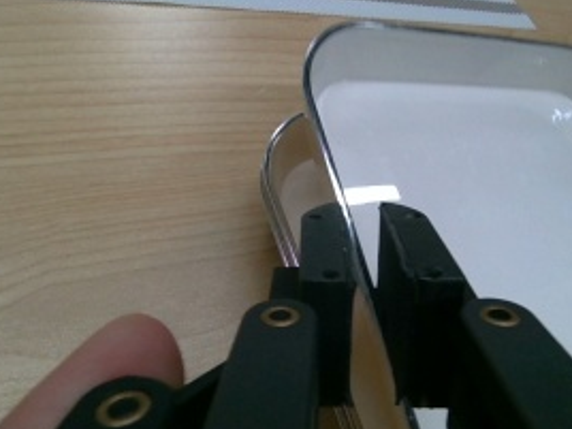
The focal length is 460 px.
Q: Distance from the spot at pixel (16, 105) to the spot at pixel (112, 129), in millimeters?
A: roughly 30 mm
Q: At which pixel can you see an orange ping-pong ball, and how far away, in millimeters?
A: not in frame
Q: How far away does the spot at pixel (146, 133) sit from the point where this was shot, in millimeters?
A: roughly 165 mm
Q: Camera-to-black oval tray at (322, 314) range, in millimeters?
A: not visible
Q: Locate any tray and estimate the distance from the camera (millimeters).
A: (528, 208), 164 mm
